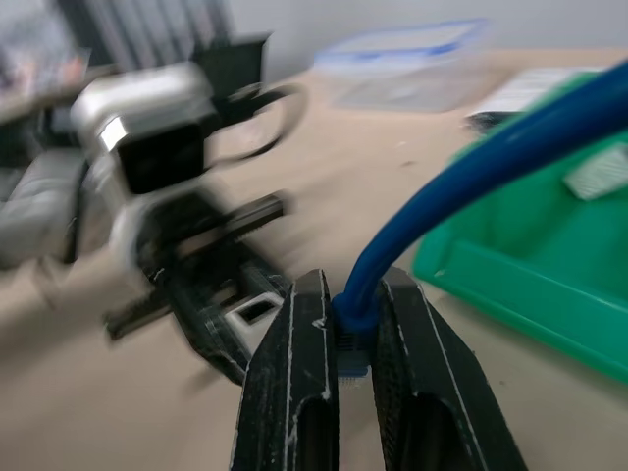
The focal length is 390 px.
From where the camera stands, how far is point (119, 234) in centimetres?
18.7

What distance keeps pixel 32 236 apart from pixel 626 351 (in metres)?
0.29

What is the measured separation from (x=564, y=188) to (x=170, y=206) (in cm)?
24.7

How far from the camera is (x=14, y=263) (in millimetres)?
236

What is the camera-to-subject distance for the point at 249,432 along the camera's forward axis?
0.06m

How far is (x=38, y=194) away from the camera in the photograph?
233mm

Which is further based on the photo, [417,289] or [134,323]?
[134,323]

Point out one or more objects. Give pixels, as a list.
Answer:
- blue cable (471,177)

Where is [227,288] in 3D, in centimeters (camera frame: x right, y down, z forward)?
(-3.8, 2.5, 18.1)

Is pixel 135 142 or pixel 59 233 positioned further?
pixel 59 233

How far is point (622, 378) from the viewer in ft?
0.43

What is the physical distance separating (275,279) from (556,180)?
201 millimetres

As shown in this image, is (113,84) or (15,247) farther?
(15,247)

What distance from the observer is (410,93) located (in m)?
0.43

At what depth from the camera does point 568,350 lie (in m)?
0.14

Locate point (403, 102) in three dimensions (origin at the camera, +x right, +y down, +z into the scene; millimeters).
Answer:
(110, -152, 444)

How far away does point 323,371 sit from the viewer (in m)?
0.06

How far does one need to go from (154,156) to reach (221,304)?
0.07 meters
